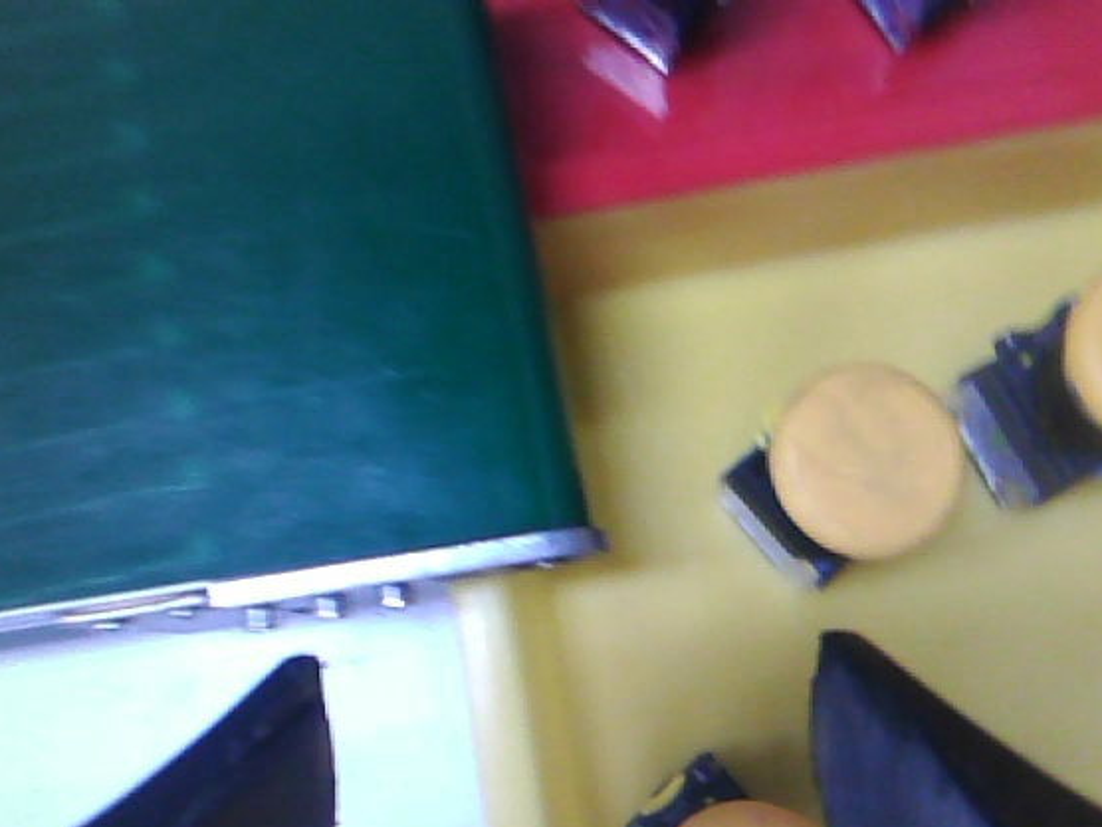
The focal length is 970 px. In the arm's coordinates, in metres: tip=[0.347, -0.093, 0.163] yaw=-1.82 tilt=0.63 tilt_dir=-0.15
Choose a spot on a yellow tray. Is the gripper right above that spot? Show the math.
Yellow tray: pixel (1053, 615)
Where the gripper would land: (616, 719)
Gap right in the image ≈ 0.117 m
Gap up in the image ≈ 0.024 m
Image right, in the arm's axes = (cos(yaw), sin(yaw)) = (cos(-1.82), sin(-1.82)) = (-0.247, -0.969)
Image up, in the arm's axes = (-sin(yaw), cos(yaw)) = (0.969, -0.247)
Move = gap right * image right + gap up * image up = 0.117 * (-0.247, -0.969) + 0.024 * (0.969, -0.247) = (-0.006, -0.119) m
Target = tip + move = (0.347, -0.093) + (-0.006, -0.119) = (0.341, -0.212) m
Distance to move = sqrt((-0.006)^2 + (-0.119)^2) = 0.119 m
Lined up (within 0.02 m)? 0.119 >= 0.02, so no
